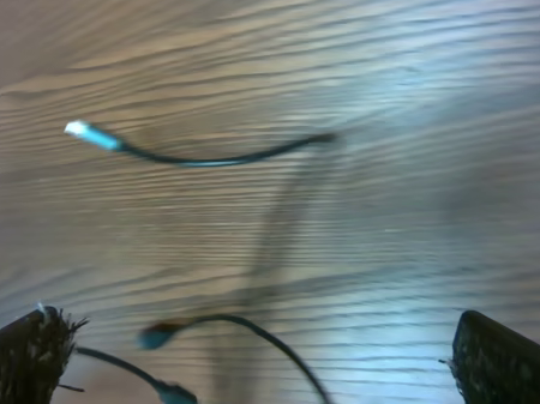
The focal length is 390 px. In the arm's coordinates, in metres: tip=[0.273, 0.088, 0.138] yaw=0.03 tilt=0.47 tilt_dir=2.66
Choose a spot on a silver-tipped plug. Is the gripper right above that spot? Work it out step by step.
Silver-tipped plug: at (79, 128)
Spot straight below the gripper: (370, 200)
Gap right in the picture ≈ -0.227 m
Gap up in the picture ≈ 0.036 m
Picture right, in the arm's axes = (cos(yaw), sin(yaw)) = (cos(0.03), sin(0.03)) = (1.000, 0.030)
Picture up, in the arm's axes = (-sin(yaw), cos(yaw)) = (-0.030, 1.000)
Move = gap right × picture right + gap up × picture up = -0.227 × (1.000, 0.030) + 0.036 × (-0.030, 1.000) = (-0.228, 0.029) m
Target = tip + move = (0.273, 0.088) + (-0.228, 0.029) = (0.045, 0.117) m
Length of the move = √((-0.228)² + 0.029²) = 0.230 m
Lined up (within 0.02 m)? 0.230 ≥ 0.02, so no
